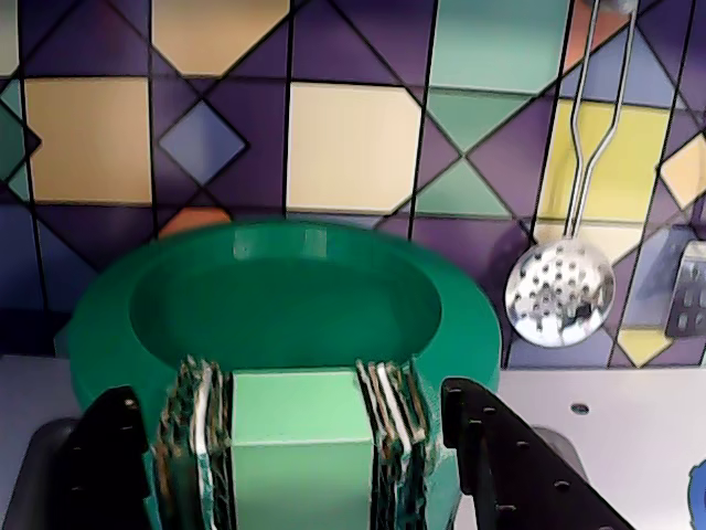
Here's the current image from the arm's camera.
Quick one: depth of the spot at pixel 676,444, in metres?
Roughly 0.33 m.
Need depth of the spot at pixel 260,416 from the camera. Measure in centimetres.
That's 11 cm.
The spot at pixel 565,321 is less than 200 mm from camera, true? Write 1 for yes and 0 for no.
0
